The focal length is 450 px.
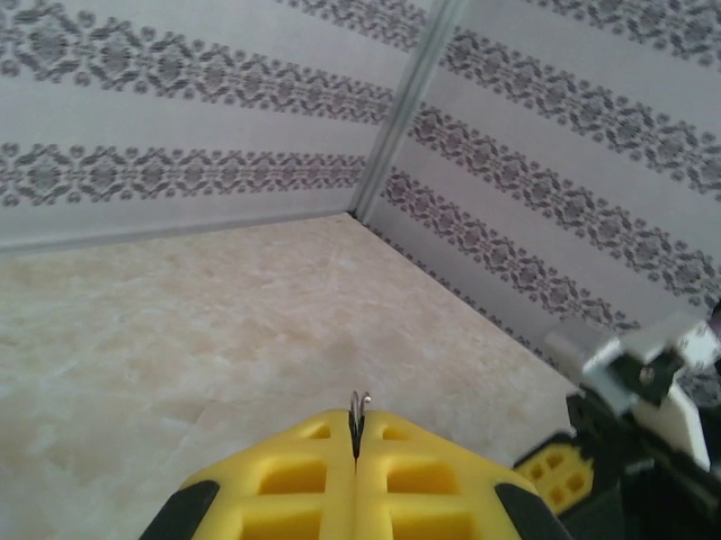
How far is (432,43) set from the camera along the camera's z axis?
772 mm

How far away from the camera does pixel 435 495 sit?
0.061m

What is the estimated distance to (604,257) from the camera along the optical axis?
684 millimetres

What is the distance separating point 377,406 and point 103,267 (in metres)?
0.336

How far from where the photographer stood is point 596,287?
69.8cm

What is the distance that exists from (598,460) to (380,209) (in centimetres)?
73.9

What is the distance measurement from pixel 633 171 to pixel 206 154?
1.997 ft

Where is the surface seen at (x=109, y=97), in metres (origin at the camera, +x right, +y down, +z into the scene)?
(-0.258, -0.187, 0.465)

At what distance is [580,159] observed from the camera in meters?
0.680

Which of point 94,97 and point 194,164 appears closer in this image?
point 94,97

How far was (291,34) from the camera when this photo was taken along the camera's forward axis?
0.586 meters

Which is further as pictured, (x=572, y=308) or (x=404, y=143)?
(x=404, y=143)

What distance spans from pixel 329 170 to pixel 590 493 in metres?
0.689

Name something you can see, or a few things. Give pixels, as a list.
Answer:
- keyring (361,406)

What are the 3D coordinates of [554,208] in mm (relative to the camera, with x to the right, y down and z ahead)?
(327, -106, 716)

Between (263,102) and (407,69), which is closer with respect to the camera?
(263,102)

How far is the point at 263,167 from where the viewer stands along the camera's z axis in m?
0.688

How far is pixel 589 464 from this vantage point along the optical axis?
22.7 centimetres
